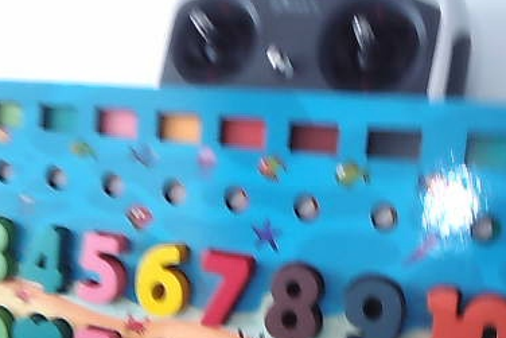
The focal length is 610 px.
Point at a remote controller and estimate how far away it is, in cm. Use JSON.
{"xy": [374, 28], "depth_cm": 29.1}
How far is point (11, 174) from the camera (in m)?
0.356
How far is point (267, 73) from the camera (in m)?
0.315
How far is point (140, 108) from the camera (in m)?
0.320
